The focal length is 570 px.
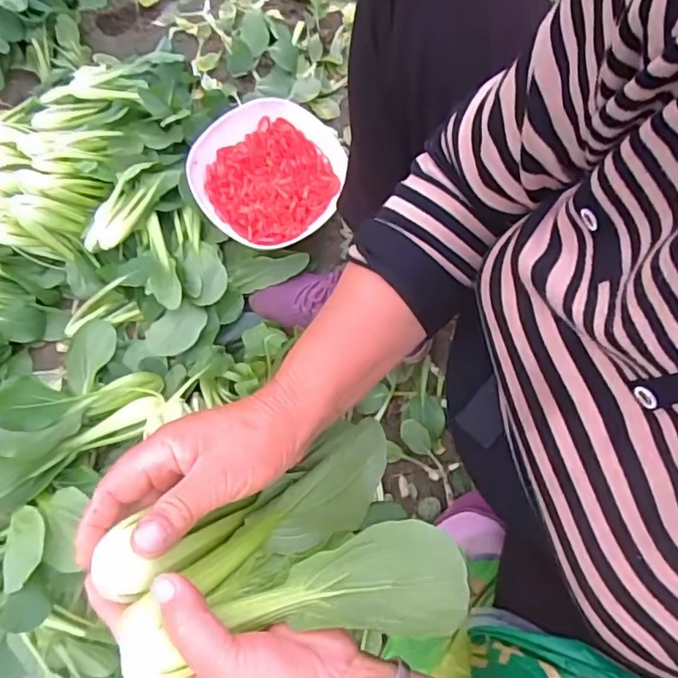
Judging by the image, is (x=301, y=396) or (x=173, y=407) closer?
(x=301, y=396)

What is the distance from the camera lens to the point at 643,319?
0.754ft

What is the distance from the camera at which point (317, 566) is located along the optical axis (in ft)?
1.090

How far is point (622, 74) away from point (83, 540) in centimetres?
34.9

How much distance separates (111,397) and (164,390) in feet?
0.215

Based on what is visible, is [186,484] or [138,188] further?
[138,188]

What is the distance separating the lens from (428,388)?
0.768m

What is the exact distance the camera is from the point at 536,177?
31.3 cm

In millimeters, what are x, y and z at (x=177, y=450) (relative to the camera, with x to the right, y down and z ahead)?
(-95, 66, 332)

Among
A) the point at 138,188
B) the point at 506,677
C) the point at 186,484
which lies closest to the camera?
the point at 186,484

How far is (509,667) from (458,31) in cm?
46.9

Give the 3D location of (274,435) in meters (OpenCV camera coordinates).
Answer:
(-0.038, 0.057, 0.336)

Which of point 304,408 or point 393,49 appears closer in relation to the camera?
point 304,408

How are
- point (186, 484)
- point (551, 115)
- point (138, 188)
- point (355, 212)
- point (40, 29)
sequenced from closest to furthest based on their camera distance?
point (551, 115), point (186, 484), point (355, 212), point (138, 188), point (40, 29)

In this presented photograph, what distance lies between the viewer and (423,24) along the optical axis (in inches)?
18.10

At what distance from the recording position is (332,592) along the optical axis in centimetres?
32.9

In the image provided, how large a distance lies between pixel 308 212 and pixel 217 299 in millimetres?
182

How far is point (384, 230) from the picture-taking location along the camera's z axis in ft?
1.233

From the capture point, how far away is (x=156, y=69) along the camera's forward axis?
828mm

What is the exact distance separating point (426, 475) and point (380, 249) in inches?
16.40

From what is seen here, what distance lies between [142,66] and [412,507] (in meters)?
0.722

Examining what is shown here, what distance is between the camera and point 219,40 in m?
0.905

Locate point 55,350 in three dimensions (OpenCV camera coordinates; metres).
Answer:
(-0.374, 0.016, 0.743)
